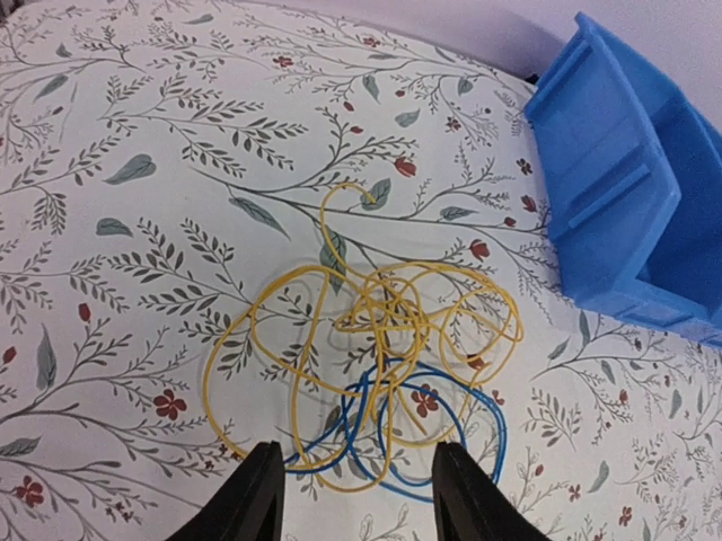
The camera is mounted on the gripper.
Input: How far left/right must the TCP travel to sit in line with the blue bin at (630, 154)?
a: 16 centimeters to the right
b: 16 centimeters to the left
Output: a
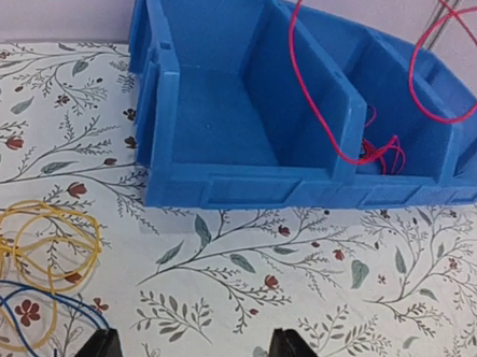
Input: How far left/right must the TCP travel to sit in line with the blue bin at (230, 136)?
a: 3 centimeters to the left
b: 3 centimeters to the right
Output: b
